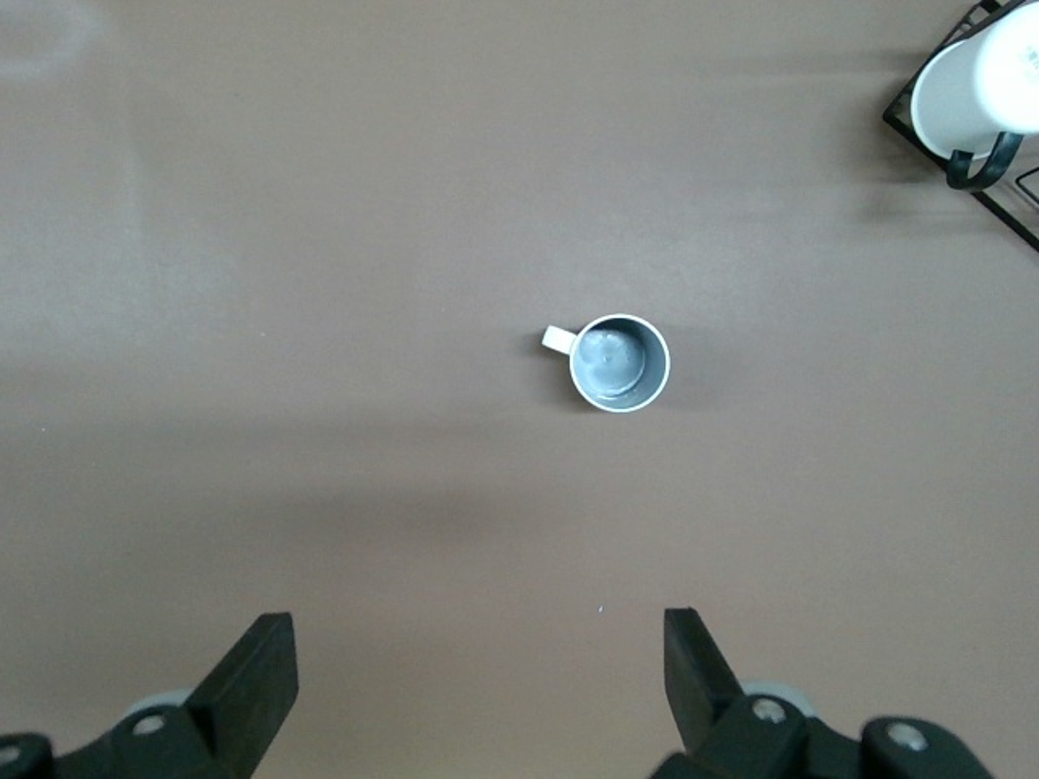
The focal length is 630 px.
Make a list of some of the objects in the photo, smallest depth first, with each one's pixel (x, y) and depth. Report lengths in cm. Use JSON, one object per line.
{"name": "white cup", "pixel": [982, 86], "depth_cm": 44.5}
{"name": "white cup", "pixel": [619, 362], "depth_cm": 61.2}

